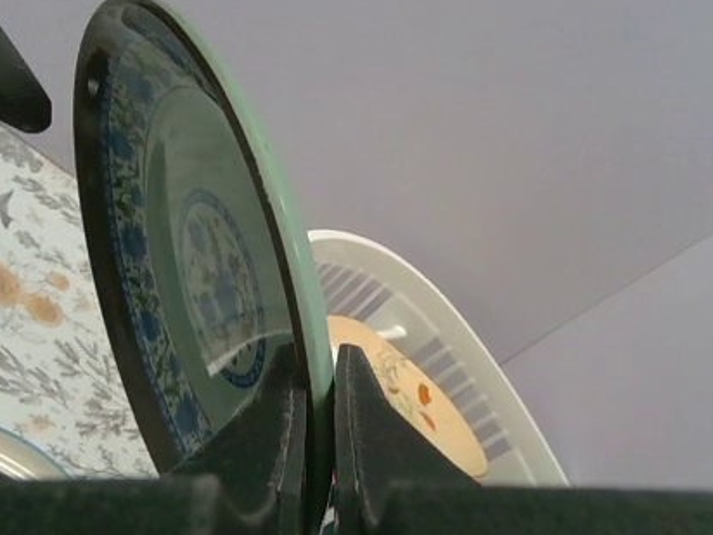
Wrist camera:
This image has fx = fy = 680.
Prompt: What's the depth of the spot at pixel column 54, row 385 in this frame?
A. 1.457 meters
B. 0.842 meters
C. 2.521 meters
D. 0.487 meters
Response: D. 0.487 meters

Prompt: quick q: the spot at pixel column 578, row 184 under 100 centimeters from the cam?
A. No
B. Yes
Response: B. Yes

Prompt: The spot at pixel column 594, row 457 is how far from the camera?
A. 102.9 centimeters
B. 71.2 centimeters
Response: B. 71.2 centimeters

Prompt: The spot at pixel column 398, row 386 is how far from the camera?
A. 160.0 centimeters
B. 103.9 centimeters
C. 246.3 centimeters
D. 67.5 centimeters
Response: D. 67.5 centimeters

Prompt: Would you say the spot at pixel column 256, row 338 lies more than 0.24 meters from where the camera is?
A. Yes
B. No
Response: B. No

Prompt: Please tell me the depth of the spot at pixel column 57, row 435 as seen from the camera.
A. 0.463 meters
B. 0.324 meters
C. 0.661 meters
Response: A. 0.463 meters

